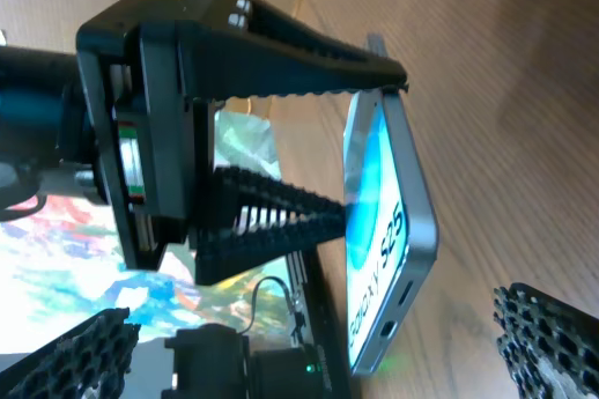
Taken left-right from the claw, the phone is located 2 cm to the right.
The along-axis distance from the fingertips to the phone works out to 1 cm.
